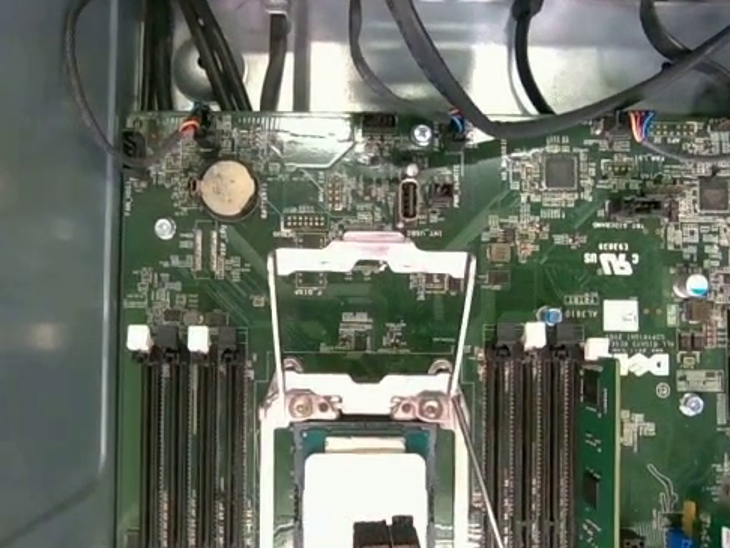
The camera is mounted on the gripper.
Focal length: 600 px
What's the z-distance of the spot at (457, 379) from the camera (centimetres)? 22cm.
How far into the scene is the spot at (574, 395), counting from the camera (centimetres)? 21cm.
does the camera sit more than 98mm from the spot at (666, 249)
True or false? True.
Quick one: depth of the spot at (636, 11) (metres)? 0.25m.
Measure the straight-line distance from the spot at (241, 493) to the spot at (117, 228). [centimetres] 11cm.
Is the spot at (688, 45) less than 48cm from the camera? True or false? True.
